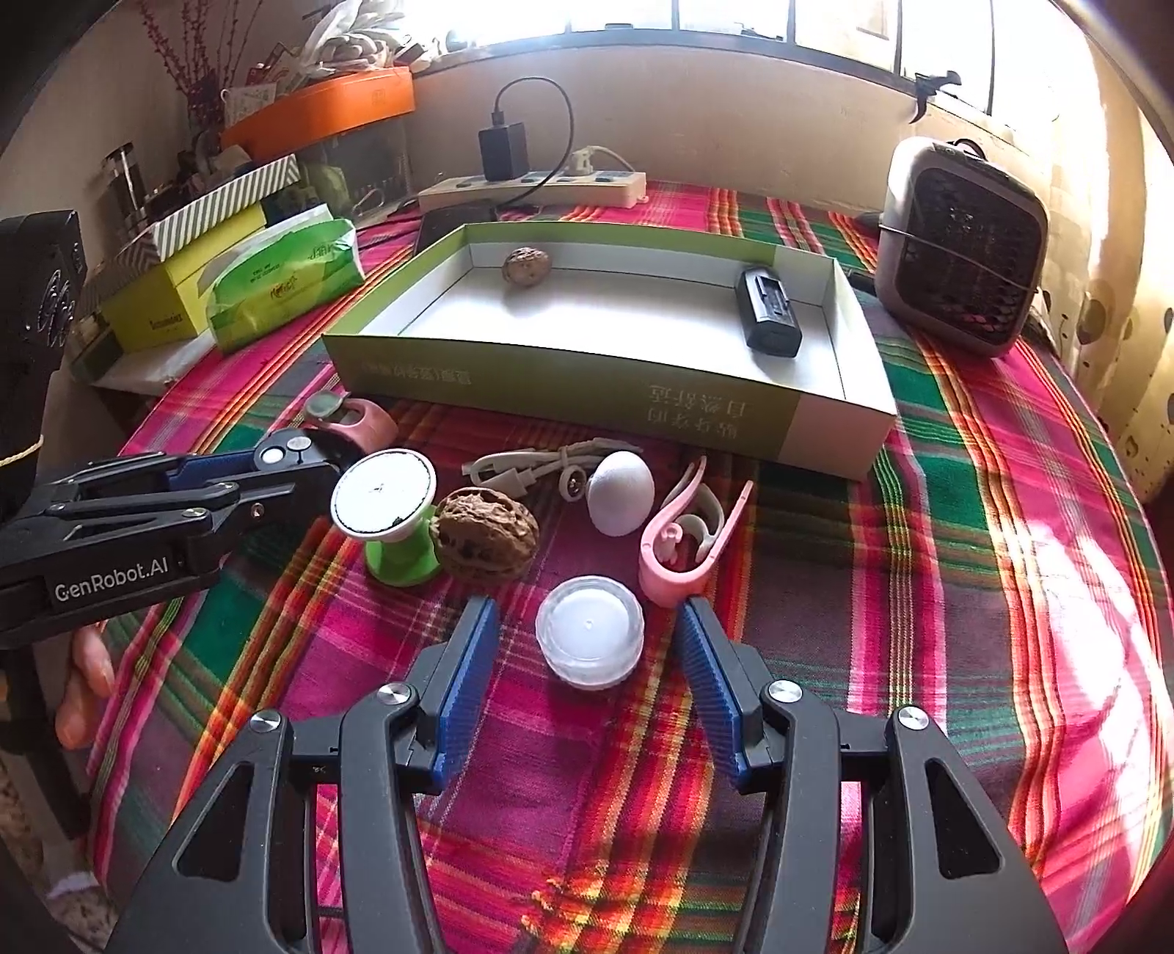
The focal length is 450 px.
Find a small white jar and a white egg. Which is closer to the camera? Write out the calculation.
Small white jar: pixel (590, 639), depth ≈ 10.7 cm
White egg: pixel (621, 491), depth ≈ 13.1 cm
Comparison: 10.7 < 13.1
Closer to the camera: small white jar
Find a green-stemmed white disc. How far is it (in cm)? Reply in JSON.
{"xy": [385, 506], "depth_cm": 11.9}
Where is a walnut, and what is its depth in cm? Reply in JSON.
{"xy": [524, 265], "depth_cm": 23.7}
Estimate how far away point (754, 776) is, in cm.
6.2
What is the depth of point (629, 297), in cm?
24.1
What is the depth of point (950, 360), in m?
0.206
